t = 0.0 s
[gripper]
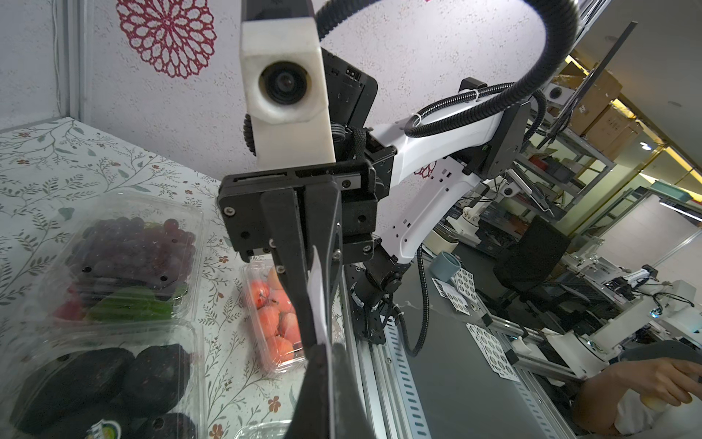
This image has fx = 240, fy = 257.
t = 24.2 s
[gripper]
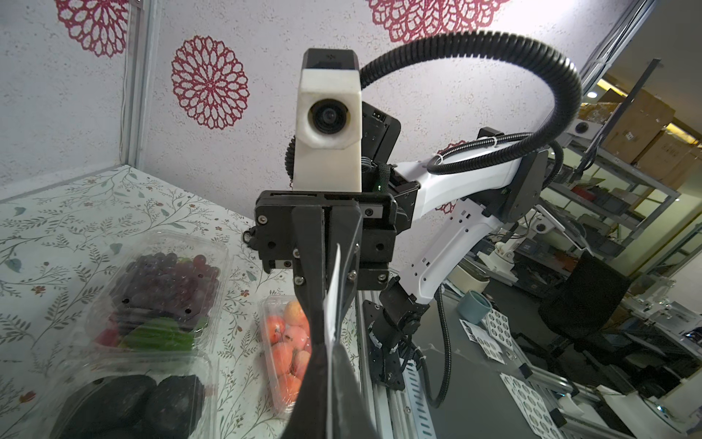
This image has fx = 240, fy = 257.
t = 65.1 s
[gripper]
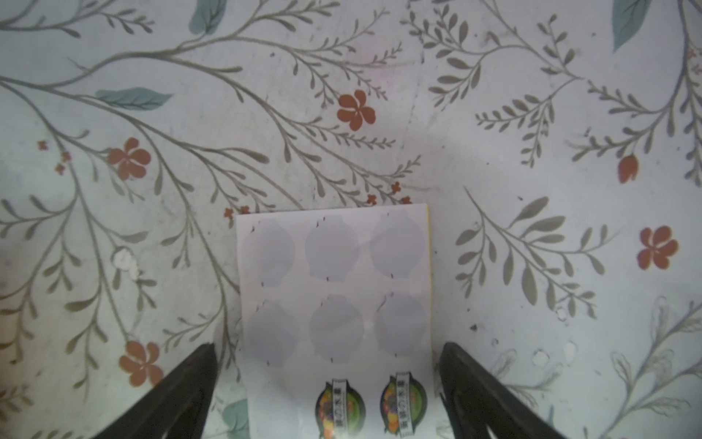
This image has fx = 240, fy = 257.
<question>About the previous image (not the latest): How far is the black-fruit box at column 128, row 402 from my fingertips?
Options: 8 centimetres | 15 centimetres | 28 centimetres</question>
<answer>28 centimetres</answer>
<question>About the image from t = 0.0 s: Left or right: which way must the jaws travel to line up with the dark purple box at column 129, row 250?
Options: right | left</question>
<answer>left</answer>
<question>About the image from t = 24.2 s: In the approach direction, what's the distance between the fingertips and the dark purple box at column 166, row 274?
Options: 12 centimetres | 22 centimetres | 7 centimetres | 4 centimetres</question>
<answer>22 centimetres</answer>
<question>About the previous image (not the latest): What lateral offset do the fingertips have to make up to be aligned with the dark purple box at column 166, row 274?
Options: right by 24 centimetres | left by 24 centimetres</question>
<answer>left by 24 centimetres</answer>
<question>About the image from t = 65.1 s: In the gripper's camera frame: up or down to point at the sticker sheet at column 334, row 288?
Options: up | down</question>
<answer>up</answer>
